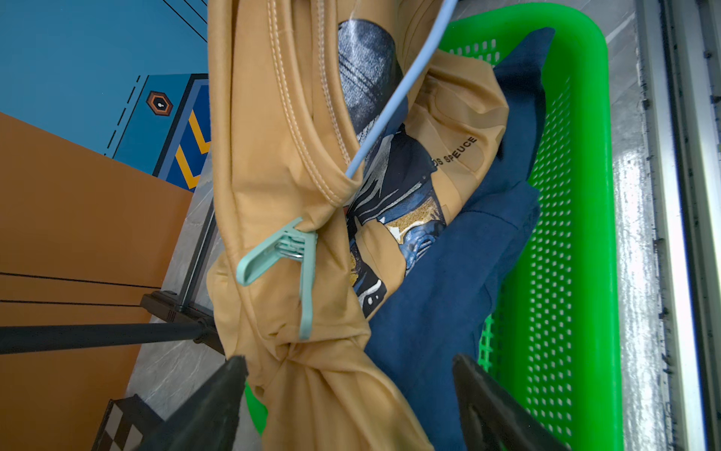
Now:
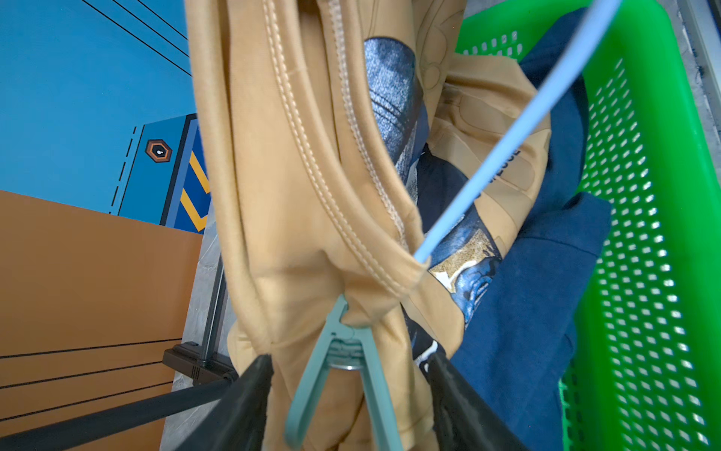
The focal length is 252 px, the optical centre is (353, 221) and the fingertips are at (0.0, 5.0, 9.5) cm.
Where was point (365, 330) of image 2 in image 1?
[310, 234]
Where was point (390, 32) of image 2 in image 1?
[370, 16]
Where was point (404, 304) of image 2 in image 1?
[360, 249]
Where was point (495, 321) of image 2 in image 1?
[433, 275]
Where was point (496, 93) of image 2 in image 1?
[469, 91]
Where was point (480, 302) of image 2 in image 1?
[422, 256]
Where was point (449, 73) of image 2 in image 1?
[432, 66]
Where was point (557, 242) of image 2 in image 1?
[490, 215]
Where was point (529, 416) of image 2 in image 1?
[444, 348]
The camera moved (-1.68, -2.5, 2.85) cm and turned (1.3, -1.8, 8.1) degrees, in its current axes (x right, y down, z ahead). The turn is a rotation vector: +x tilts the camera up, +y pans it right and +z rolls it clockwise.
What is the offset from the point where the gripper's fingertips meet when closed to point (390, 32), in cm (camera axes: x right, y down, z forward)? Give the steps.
Same point in image 1: (370, 16)
Lens distortion: small, but non-square pixels can throw off triangulation
Depth by eye ≈ 11.3 cm
Right of the camera ≈ 1.7 cm
Down from the camera ≈ -7.9 cm
Offset = (right, down, depth) − fingertips = (1.7, -7.9, 11.3) − (0.0, 5.0, 9.5) = (1.7, -12.9, 1.8) cm
Between the fingers? no
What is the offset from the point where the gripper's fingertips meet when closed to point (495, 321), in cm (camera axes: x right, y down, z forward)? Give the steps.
Same point in image 1: (433, 275)
Lens distortion: small
Corrected for the turn = (433, 275) rotated by (-1.3, 1.8, -8.1) degrees = (450, 269)
Shift in y = 269 − 321 = -52 px
Pixels from centre = 269 − 221 = 48 px
Depth = (focal length × move down − pixels from centre × move ahead) / shift = (252 × (-2.5) − 48 × 2.85) / (-52) = (-630 − 136.8) / (-52) = -766.8 / (-52) = 14.7 cm
Right of the camera ≈ 8.3 cm
Down from the camera ≈ 5.5 cm
Offset = (right, down, depth) − fingertips = (8.3, 5.5, 14.7) − (0.0, 5.0, 9.5) = (8.3, 0.5, 5.2) cm
Between the fingers? no
